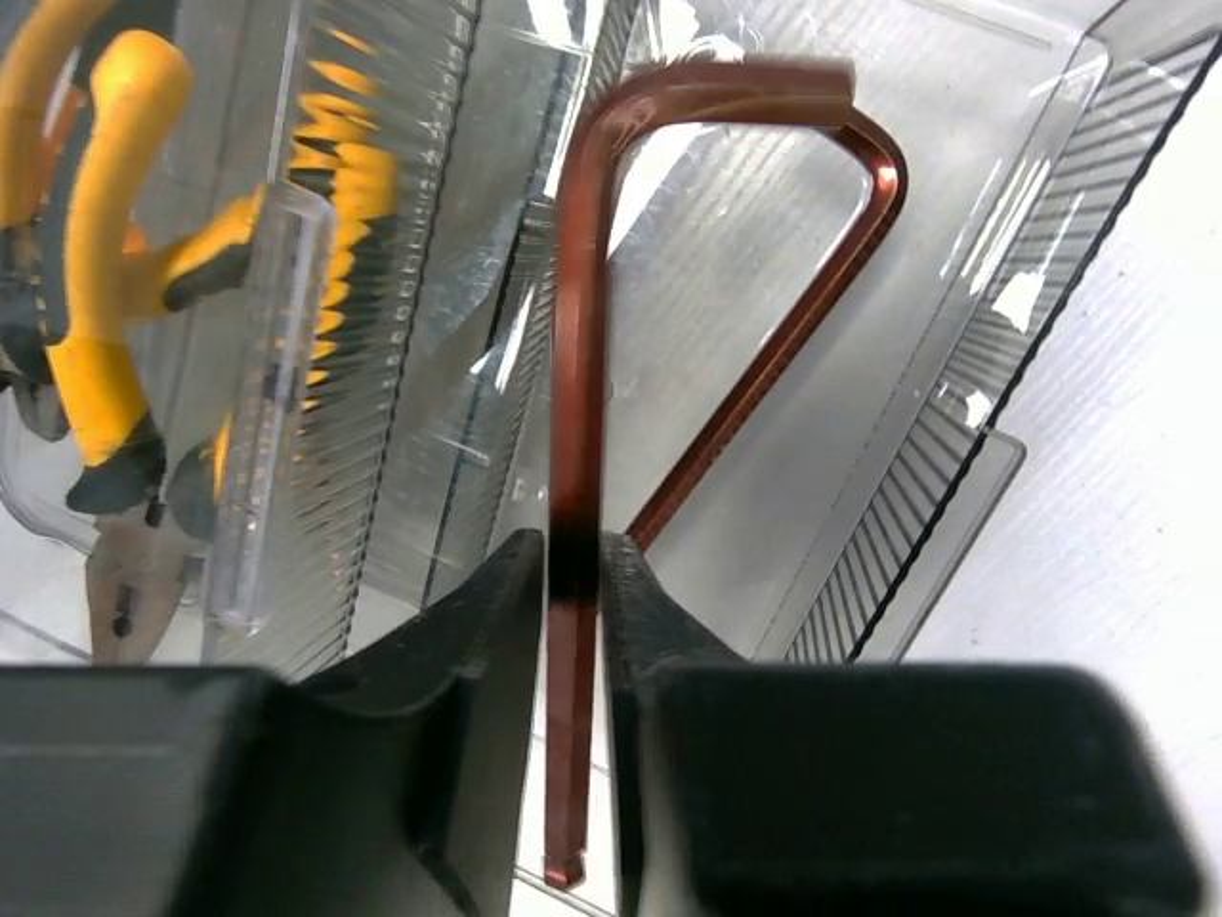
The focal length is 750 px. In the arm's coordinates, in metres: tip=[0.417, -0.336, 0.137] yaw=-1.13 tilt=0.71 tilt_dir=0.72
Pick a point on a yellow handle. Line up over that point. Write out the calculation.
Yellow handle: at (142, 75)
Going straight down, the gripper lands at: (662, 448)
Offset right in the picture ≈ -0.061 m
Offset up in the picture ≈ 0.083 m
Picture right, in the arm's axes = (cos(yaw), sin(yaw)) = (cos(-1.13), sin(-1.13)) = (0.427, -0.904)
Picture up, in the arm's axes = (-sin(yaw), cos(yaw)) = (0.904, 0.427)
Move = offset right · picture right + offset up · picture up = -0.061 · (0.427, -0.904) + 0.083 · (0.904, 0.427) = (0.049, 0.091) m
New position = tip + move = (0.417, -0.336) + (0.049, 0.091) = (0.466, -0.245) m
Distance to move = √(0.049² + 0.091²) = 0.103 m
Already lined up (within 0.02 m)? 0.103 ≥ 0.02, so no
